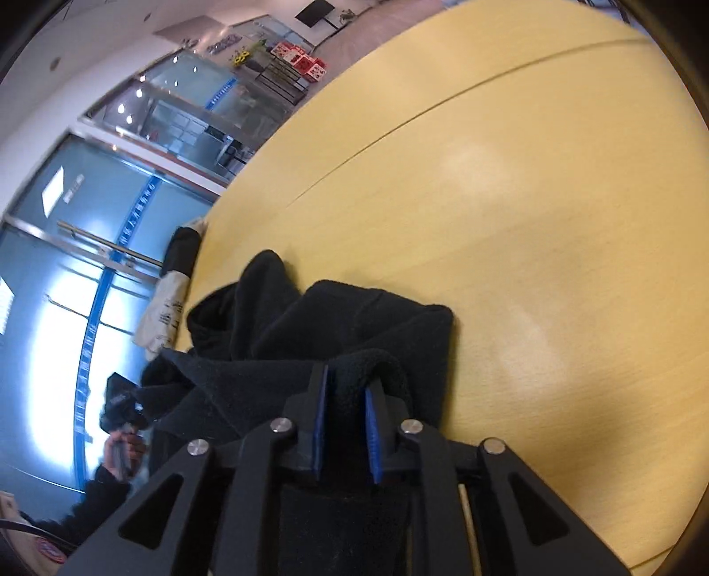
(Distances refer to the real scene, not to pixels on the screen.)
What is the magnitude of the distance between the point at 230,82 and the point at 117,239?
280.5 centimetres

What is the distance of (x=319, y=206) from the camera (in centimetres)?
31.1

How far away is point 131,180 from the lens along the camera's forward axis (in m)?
1.523

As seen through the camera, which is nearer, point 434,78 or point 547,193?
point 547,193

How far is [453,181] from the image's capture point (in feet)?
0.606

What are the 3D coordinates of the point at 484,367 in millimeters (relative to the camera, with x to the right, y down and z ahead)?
(76, 35, 133)

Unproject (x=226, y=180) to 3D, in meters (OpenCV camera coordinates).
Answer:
(-1.076, -1.115, 2.139)

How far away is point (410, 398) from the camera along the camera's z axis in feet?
0.432

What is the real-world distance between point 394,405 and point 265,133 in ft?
12.196

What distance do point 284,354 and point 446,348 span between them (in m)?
0.118

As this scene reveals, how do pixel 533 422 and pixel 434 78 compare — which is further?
pixel 434 78

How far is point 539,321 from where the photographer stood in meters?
0.118

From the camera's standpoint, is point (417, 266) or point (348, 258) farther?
point (348, 258)

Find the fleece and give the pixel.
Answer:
(354,319)

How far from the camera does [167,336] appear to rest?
1.968 feet

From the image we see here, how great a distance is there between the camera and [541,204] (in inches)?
5.12

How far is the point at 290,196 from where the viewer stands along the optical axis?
38.6 centimetres

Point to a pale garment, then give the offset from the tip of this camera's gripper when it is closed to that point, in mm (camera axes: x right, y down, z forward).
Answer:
[165,305], offset (-480, -32, 493)

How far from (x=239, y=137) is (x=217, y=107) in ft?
1.790
